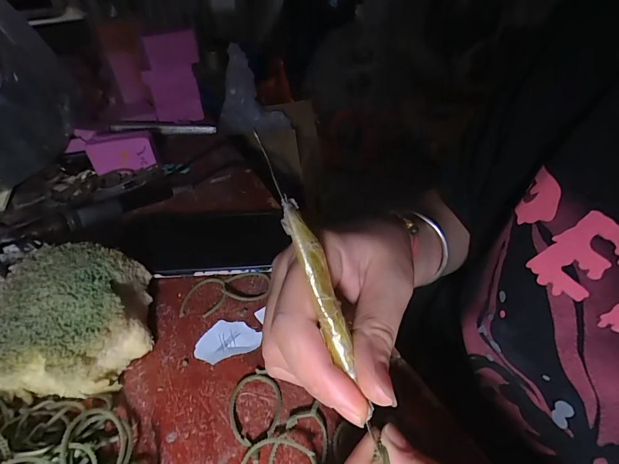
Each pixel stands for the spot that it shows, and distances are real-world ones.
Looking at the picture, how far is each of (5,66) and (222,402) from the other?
37.3 centimetres

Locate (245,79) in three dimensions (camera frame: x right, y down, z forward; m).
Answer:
(-0.111, -0.267, 0.615)

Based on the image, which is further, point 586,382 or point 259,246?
point 259,246

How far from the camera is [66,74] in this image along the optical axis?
0.43 metres

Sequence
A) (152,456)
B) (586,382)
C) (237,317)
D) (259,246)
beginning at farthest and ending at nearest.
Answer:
(259,246)
(237,317)
(152,456)
(586,382)

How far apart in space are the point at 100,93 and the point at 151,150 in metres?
0.19

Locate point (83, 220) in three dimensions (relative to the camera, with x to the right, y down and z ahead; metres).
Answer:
(-0.210, -0.011, 0.326)

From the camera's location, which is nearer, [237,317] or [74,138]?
[237,317]

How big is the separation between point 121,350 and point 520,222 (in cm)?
27.8

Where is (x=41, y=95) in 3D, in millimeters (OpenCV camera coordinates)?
(-287, -146, 377)

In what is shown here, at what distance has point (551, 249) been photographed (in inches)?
8.07

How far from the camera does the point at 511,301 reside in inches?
8.78

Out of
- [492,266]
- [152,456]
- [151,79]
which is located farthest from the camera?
[151,79]

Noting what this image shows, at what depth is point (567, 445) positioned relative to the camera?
0.20 meters

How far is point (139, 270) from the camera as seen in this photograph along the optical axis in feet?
0.93

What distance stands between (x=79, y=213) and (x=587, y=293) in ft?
1.28

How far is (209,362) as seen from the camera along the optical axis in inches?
9.86

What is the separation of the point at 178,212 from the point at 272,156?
1.058ft

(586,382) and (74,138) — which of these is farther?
(74,138)

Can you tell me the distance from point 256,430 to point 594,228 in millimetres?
227

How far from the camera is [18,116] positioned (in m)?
0.36

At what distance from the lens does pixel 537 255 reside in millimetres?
211

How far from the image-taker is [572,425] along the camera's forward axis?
0.650 feet
